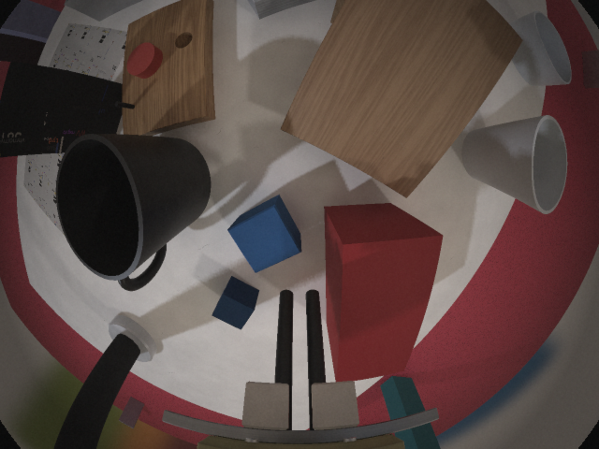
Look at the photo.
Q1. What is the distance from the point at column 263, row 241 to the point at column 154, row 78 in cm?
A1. 17.7

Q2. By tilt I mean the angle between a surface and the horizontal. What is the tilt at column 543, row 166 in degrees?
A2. 83

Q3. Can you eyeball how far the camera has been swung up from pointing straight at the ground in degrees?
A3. 18

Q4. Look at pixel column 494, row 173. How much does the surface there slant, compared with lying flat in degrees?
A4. 83

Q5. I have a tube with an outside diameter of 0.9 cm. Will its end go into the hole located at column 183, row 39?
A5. Yes.

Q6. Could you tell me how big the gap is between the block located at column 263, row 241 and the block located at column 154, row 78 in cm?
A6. 8.8

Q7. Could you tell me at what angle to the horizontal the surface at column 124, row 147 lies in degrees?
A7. 90

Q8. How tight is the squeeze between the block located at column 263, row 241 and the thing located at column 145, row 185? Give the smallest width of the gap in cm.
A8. 3.3

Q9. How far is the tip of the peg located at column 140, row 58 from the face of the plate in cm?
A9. 1.4

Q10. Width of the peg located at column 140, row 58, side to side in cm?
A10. 3.2

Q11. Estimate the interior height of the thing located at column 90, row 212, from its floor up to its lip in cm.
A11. 9.9

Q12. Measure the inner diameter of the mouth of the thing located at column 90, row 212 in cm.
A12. 8.5

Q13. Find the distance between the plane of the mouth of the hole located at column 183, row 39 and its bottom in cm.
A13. 1.2

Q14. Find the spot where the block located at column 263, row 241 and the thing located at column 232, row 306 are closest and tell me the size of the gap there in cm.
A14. 4.2

